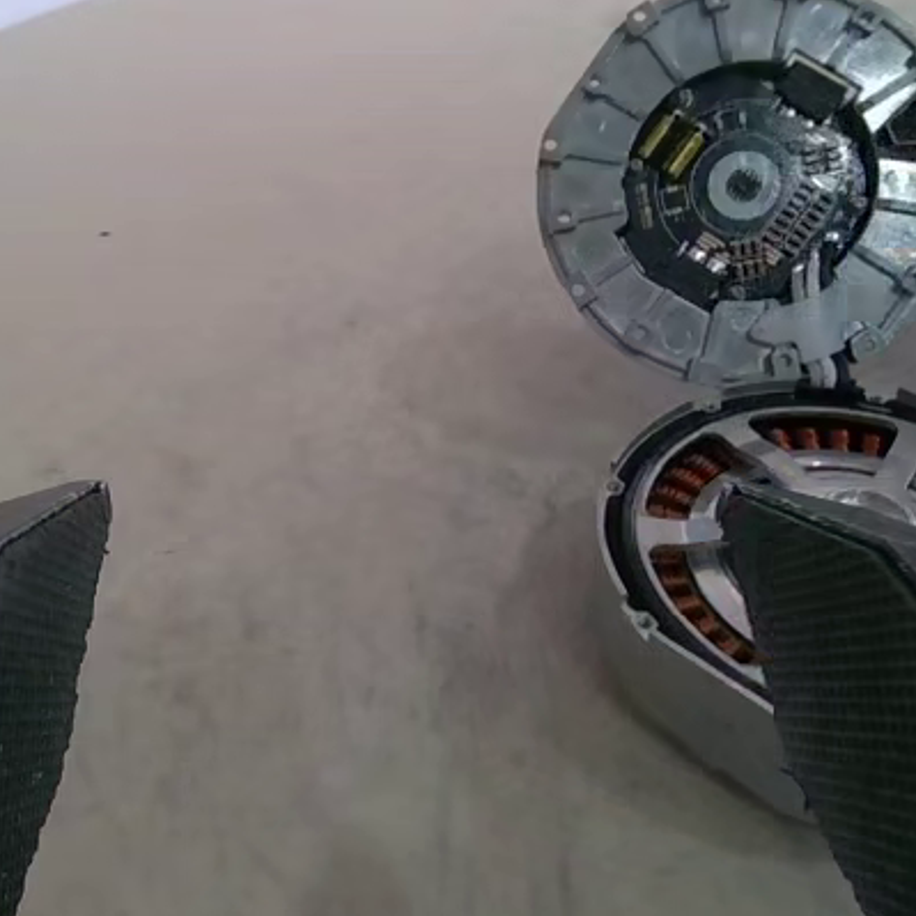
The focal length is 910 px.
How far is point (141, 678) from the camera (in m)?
0.18
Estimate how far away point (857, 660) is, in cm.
7.7
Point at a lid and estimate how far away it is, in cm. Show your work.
Position in the image: (733, 226)
Endpoints: (637, 355), (878, 5)
Size in pixels = √((878 − 637)² + (355 − 5)²) = 425 px
Physical size ≈ 8.0 cm
Depth = focal length × physical size ÷ size in pixels = 910 × 8.0 ÷ 425 = 17.1 cm
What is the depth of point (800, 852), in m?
0.14
